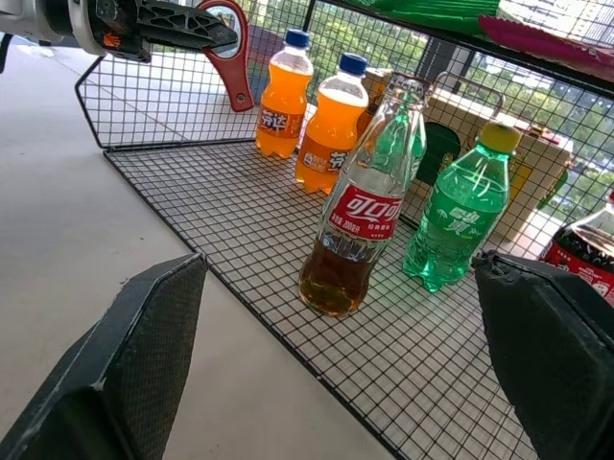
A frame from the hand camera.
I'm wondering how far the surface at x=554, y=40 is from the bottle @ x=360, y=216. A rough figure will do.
around 0.14 m
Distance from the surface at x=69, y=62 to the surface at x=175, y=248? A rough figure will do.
around 0.50 m
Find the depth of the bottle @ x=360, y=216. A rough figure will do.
around 0.26 m
